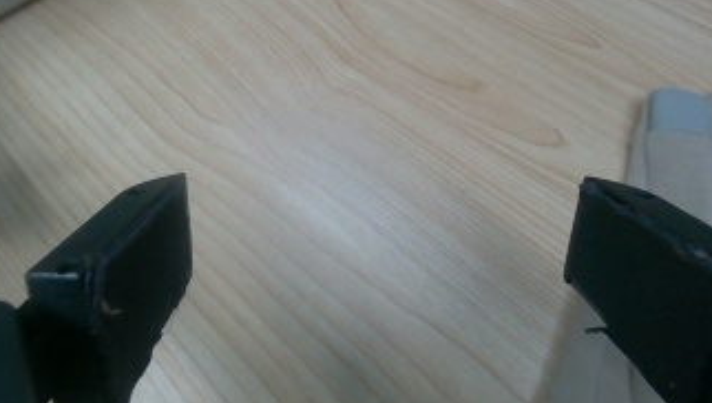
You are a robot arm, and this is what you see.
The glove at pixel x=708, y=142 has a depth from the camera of 7.3 inches.
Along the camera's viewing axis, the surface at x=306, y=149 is 7.6 inches out.
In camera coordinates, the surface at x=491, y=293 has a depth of 6.6 inches.
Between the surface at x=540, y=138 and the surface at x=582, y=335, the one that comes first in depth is the surface at x=582, y=335.
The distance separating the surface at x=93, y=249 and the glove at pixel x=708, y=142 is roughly 8.3 inches.
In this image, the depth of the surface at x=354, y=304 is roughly 6.4 inches.
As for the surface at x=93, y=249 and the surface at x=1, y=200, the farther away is the surface at x=1, y=200.
